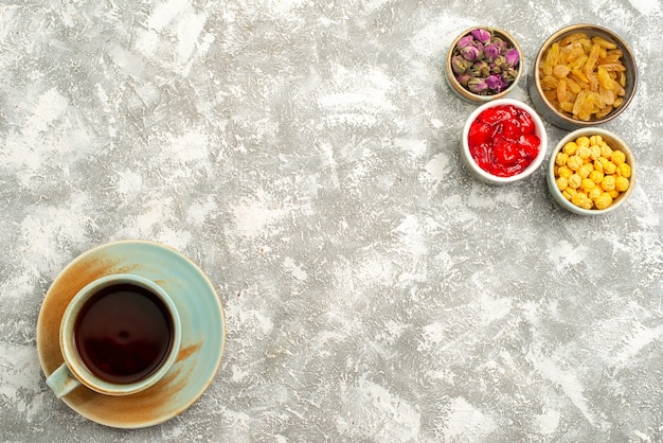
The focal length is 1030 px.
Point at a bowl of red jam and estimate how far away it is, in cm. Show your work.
Pixel: (503, 142)
Opposite edges: (470, 171), (535, 112)
Apparent span = sqrt((535 - 470)**2 + (171 - 112)**2) = 88 px
Physical span ~ 6.8 cm
Distance = focal length * physical span / apparent span = 1030 * 6.8 / 88 = 79.6 cm
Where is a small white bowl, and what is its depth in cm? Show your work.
Pixel: (613, 145)
Opposite edges: (558, 202), (621, 139)
Apparent span = sqrt((621 - 558)**2 + (202 - 139)**2) = 89 px
Physical span ~ 7.0 cm
Distance = focal length * physical span / apparent span = 1030 * 7.0 / 89 = 81.0 cm
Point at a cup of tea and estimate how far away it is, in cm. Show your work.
Pixel: (117, 337)
Opposite edges: (53, 390), (167, 294)
Apparent span = sqrt((167 - 53)**2 + (390 - 294)**2) = 149 px
Physical span ~ 10.6 cm
Distance = focal length * physical span / apparent span = 1030 * 10.6 / 149 = 73.3 cm
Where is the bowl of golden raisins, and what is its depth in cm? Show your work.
Pixel: (583, 76)
Opposite edges: (536, 108), (627, 47)
Apparent span = sqrt((627 - 536)**2 + (108 - 47)**2) = 110 px
Physical span ~ 8.7 cm
Distance = focal length * physical span / apparent span = 1030 * 8.7 / 110 = 81.5 cm
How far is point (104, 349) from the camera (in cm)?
73.8
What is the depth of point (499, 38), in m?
0.825
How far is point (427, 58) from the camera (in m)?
0.839
